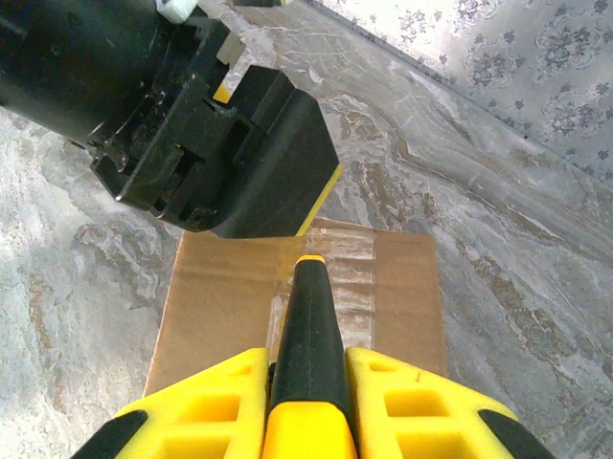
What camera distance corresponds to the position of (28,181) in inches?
14.64

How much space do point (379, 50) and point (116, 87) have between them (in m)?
0.485

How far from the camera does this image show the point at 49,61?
10.1 cm

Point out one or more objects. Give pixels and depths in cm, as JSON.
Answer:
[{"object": "tape", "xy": [355, 277], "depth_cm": 19.1}]

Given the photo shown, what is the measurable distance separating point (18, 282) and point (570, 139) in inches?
24.58

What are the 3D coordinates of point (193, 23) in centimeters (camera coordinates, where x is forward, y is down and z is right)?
(11.4, -6.4, -3.5)

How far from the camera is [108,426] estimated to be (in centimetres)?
6.1

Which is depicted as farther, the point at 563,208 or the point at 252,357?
the point at 563,208

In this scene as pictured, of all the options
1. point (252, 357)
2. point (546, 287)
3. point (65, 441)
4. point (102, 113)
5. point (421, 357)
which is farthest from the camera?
point (546, 287)

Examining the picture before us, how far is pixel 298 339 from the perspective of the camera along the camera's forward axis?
0.082 m

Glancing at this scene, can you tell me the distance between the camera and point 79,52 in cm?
10.4

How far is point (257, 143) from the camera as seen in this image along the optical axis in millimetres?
130

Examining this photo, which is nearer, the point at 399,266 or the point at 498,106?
the point at 399,266

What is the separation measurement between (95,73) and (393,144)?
0.378 meters

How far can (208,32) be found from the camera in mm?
107

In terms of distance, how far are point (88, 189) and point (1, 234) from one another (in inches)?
3.30

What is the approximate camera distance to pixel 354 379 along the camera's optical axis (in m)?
0.079

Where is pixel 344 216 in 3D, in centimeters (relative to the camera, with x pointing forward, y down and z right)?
(39.3, -1.4, 3.8)
